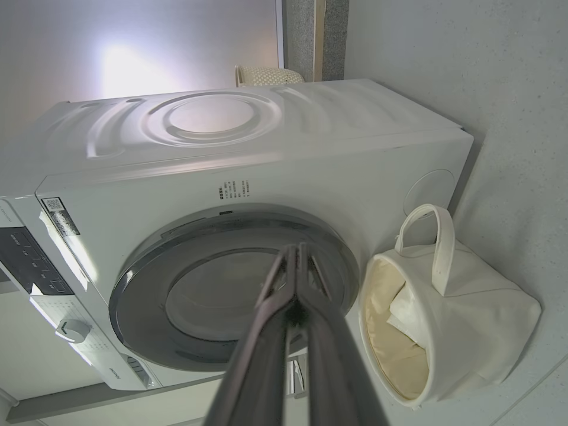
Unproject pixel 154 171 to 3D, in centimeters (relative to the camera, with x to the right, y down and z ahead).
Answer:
(-18.7, -5.9, 42.6)

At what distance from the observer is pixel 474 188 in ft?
1.817

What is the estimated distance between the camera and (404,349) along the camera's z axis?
64.7 centimetres

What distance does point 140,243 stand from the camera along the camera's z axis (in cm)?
47.4

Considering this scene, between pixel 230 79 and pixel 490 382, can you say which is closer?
pixel 490 382

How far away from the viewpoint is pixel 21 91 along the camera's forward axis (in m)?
1.077

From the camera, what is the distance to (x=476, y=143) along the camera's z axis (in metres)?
0.539

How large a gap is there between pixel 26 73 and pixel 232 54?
0.751 meters

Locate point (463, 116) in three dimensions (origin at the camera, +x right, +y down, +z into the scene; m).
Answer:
(0.358, -0.193, 0.558)

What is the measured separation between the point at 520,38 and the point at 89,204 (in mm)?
699

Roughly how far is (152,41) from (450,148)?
3.739 feet

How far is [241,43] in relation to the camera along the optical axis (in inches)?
46.21

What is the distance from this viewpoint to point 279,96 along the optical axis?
0.683m

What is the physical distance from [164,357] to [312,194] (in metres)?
0.448

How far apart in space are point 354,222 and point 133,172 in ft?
1.203

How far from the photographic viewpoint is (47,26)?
39.40 inches

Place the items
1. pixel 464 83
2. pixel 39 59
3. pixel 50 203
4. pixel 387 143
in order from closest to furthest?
pixel 50 203 < pixel 387 143 < pixel 464 83 < pixel 39 59

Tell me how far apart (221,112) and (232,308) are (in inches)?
16.97

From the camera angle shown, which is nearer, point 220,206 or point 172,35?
point 220,206

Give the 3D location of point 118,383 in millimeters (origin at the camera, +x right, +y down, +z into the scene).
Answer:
(-384, 395, 679)

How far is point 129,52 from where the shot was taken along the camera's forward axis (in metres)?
1.108

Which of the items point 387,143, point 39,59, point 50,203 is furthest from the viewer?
point 39,59

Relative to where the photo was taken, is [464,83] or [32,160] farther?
[464,83]
